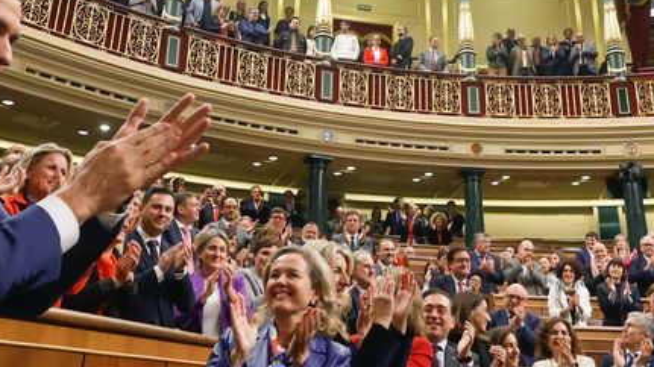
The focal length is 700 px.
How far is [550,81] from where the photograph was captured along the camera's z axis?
1161cm

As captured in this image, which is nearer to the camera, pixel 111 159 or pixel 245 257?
pixel 111 159

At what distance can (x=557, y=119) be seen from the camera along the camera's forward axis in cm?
1138

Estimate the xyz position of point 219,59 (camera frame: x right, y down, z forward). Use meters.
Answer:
(-1.54, -1.74, 9.92)

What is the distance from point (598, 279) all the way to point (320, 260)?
6.11 metres

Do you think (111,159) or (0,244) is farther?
(111,159)

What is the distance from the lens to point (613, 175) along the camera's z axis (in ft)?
37.5

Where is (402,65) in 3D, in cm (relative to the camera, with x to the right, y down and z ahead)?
(121, -190, 1158)

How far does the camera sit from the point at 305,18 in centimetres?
1354

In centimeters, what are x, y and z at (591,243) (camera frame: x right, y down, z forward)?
(273, 63, 745)

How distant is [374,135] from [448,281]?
192 inches

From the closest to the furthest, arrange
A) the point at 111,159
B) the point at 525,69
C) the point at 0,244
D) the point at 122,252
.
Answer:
the point at 0,244
the point at 111,159
the point at 122,252
the point at 525,69

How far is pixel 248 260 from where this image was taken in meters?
4.80

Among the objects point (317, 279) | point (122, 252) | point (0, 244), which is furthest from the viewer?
point (122, 252)

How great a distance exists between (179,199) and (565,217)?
9.92 meters

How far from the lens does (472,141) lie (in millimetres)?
11189

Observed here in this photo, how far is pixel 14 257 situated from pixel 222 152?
9.72 m

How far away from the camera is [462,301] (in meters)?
3.37

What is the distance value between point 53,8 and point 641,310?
7322mm

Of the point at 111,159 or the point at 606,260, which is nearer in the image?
the point at 111,159

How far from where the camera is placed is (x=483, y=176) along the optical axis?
37.2 feet

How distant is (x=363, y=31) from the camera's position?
13.9m

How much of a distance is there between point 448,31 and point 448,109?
3.38 metres
